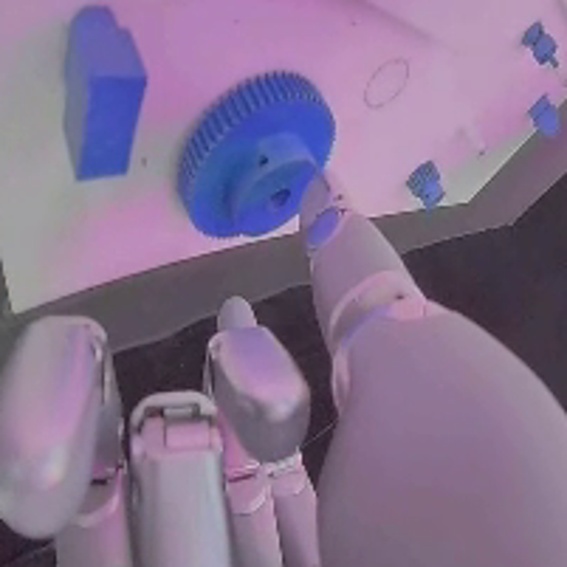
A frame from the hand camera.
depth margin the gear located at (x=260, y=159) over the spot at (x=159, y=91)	0.021 metres
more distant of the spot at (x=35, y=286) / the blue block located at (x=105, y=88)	the spot at (x=35, y=286)
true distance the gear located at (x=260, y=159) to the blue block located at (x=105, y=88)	0.066 metres
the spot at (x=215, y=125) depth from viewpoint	0.119 metres
